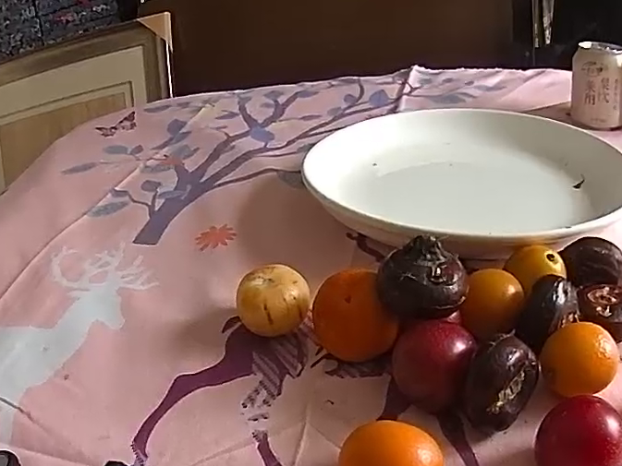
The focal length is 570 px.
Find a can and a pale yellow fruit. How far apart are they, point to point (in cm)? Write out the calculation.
Can: pixel (599, 84), depth ≈ 53.6 cm
Pale yellow fruit: pixel (274, 299), depth ≈ 29.5 cm
Difference across the image ≈ 37.2 cm
Depth difference = 53.6 − 29.5 = 24.1 cm
Straight-line distance = √(difference across the image² + depth difference²) = √(37.2² + 24.1²) = 44.3 cm
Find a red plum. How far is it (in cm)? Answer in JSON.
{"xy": [580, 430], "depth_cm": 20.6}
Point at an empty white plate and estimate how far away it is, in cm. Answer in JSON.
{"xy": [472, 179], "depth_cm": 45.0}
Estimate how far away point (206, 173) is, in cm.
51.1
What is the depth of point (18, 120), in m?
1.192
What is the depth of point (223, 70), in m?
1.244
